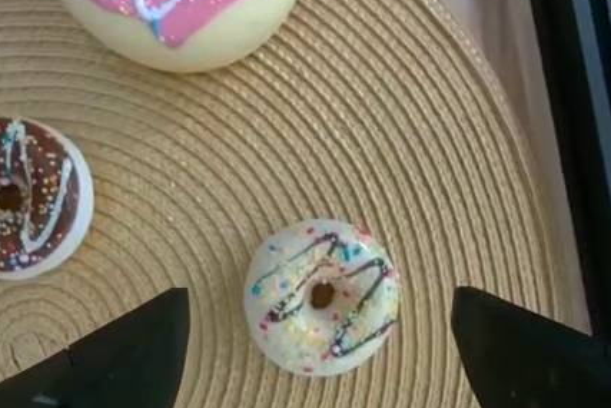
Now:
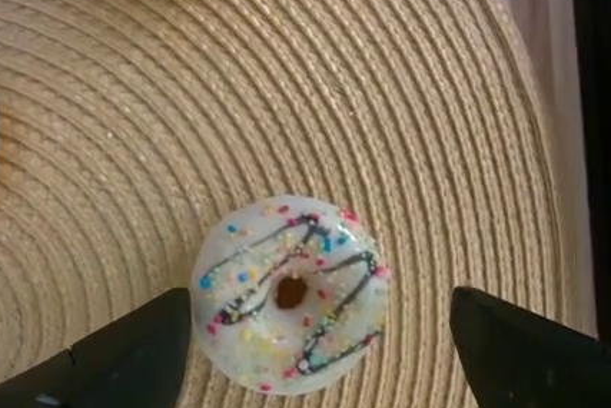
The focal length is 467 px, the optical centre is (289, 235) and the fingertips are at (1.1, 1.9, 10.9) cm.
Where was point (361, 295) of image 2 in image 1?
[376, 292]
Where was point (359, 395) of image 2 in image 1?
[386, 376]
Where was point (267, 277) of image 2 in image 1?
[302, 283]
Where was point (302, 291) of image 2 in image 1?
[331, 293]
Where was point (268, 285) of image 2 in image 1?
[304, 290]
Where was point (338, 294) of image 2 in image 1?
[359, 293]
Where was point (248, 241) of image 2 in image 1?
[285, 257]
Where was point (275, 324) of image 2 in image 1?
[311, 319]
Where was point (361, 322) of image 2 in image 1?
[378, 314]
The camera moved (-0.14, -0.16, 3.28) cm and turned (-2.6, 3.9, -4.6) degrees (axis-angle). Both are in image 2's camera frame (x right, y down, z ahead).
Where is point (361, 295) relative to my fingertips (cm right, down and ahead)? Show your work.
Match in image 1: (376, 292)
Lens distortion: small
With the camera's turn undone = (376, 292) rotated by (2.6, -3.9, 4.6) degrees = (339, 276)
Shift in x = 339 − 361 = -22 px
Pixels from centre = 339 − 289 = 50 px
Depth = (focal length × move right − pixels from centre × move ahead) / shift = (467 × (-0.14) − 50 × 3.28) / (-22) = (-65.38 − 164) / (-22) = -229.38 / (-22) = 10.4 cm
Right of the camera = (x − centre x) × depth / focal length = (361 − 289) × 10.4 / 467 = 1.6 cm
Down from the camera = (y − centre y) × depth / focal length = (295 − 235) × 10.4 / 467 = 1.3 cm
From the fingertips = (right, down, depth) − fingertips = (1.6, 1.3, 10.4) − (1.1, 1.9, 10.9) = (0.5, -0.6, -0.5) cm
Between the fingers? yes
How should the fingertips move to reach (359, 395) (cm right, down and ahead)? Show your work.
Match in image 1: (386, 376)
Lens distortion: small
With the camera's turn undone = (386, 376) rotated by (2.6, -3.9, 4.6) degrees = (342, 358)
Shift in y = 358 − 395 = -37 px
Pixels from centre = 358 − 235 = 123 px
Depth = (focal length × move down − pixels from centre × move ahead) / shift = (467 × (-0.16) − 123 × 3.28) / (-37) = (-74.72 − 403.44) / (-37) = -478.16 / (-37) = 12.9 cm
Right of the camera = (x − centre x) × depth / focal length = (359 − 289) × 12.9 / 467 = 1.9 cm
Down from the camera = (y − centre y) × depth / focal length = (395 − 235) × 12.9 / 467 = 4.4 cm
From the fingertips = (right, down, depth) − fingertips = (1.9, 4.4, 12.9) − (1.1, 1.9, 10.9) = (0.8, 2.5, 2.0) cm
Between the fingers? no
